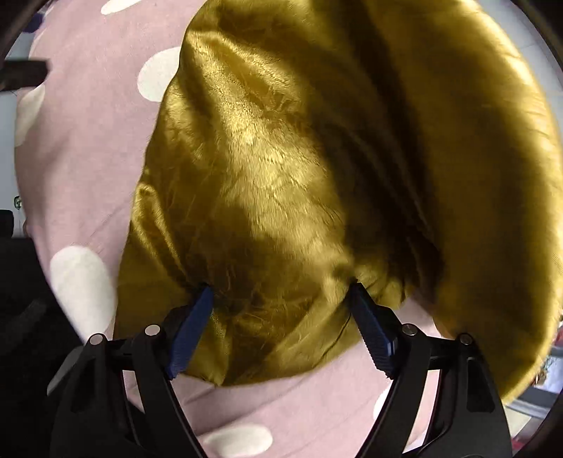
Q1. Camera distance of the point at <323, 144> in centimeters?
A1. 10.0 cm

Q2. For this image, determine the depth of the gold garment located at <317, 159>. Measure in centimeters.
A2. 10.0 cm

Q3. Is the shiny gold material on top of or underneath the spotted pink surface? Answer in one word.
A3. On

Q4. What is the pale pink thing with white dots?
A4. A polka-dot cloth

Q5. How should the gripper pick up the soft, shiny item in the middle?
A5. Gently pinch a fold

Q6. camera-to-point at <196, 388> minus camera-to-point at <311, 118> in centimeters?
A6. 4.2 cm

Q7. The point at <132, 72> or the point at <247, 74>: which one is nearer the camera?
A7. The point at <247, 74>

